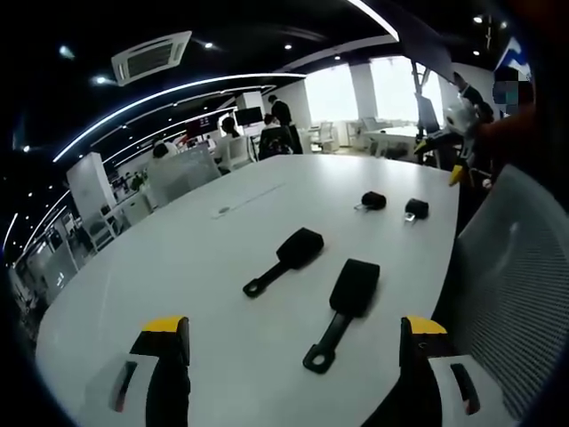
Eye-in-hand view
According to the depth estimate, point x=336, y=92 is 3.75 m from the camera.
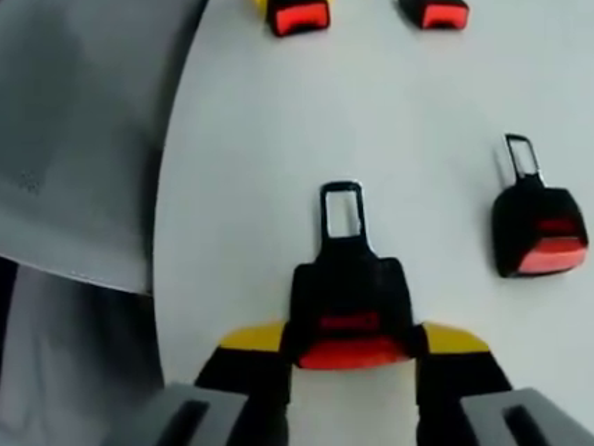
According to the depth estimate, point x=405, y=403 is 0.11 m from the camera.
